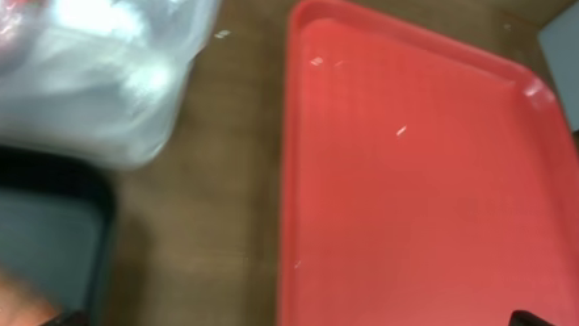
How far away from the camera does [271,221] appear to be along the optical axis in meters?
0.276

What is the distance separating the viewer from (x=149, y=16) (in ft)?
1.044

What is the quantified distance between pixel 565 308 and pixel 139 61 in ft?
1.192

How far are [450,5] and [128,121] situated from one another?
0.390m

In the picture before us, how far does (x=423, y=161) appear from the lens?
347 millimetres

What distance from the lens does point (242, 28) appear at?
13.85 inches

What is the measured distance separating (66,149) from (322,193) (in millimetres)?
161

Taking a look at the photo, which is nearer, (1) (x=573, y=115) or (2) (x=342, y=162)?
(2) (x=342, y=162)

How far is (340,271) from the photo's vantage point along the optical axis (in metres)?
0.272

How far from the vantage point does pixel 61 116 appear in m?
0.255

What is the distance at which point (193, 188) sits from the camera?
0.269m

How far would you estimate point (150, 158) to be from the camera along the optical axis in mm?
268

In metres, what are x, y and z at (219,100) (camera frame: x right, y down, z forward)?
(-0.049, -0.044, 0.309)

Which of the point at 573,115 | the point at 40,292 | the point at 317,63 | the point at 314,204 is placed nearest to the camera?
the point at 40,292

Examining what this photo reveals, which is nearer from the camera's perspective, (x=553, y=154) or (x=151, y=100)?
(x=151, y=100)

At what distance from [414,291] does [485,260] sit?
0.245 feet

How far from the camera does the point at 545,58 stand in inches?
20.02

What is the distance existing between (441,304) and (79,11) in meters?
0.304

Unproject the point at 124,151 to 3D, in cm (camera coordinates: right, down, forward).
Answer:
(-10.0, -0.7, 26.0)

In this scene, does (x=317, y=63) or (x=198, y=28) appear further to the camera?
(x=317, y=63)

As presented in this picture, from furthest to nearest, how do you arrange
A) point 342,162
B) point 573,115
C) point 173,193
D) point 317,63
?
point 573,115 > point 317,63 > point 342,162 > point 173,193

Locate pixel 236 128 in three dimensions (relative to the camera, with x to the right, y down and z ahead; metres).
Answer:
(-0.037, -0.024, 0.302)

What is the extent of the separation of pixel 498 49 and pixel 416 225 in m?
0.281
